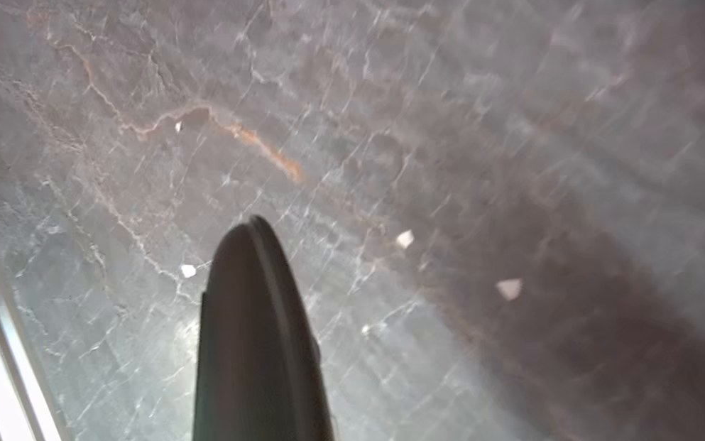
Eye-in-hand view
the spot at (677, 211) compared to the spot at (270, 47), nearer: the spot at (677, 211)
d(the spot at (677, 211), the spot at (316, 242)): 14.7 cm
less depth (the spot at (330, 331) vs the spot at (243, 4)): the spot at (330, 331)
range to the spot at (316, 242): 24.1 cm
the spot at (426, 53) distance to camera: 25.4 cm
